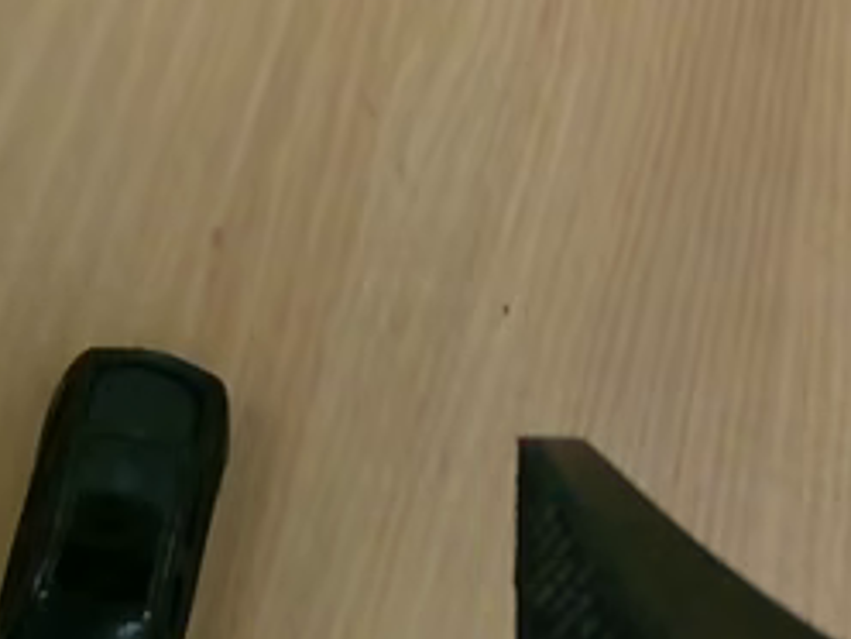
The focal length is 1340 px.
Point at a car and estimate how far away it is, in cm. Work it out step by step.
Location: (132, 458)
Edge pixels: (8, 569), (191, 614)
Size in pixels = √((191 − 8)² + (614 − 569)²) = 188 px
Physical size ≈ 2.7 cm
Distance = focal length × physical size / size in pixels = 1340 × 2.7 / 188 = 19.2 cm
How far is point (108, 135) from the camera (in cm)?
23.2
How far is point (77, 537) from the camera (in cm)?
18.9
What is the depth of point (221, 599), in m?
0.21
